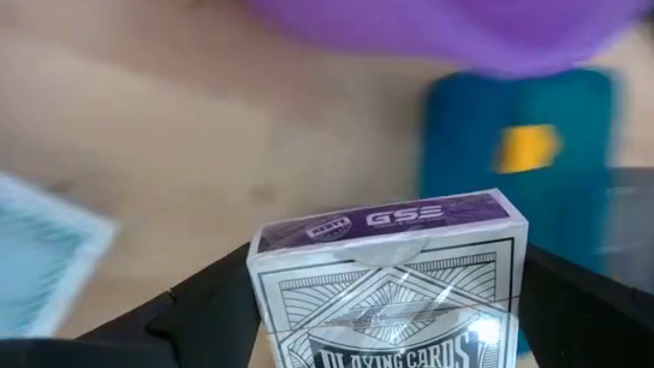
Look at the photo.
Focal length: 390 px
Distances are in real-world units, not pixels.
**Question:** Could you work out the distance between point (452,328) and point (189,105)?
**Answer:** 0.156 meters

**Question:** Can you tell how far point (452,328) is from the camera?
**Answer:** 0.094 meters

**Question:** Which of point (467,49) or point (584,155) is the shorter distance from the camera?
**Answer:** Point (467,49)

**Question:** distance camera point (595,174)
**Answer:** 0.270 meters

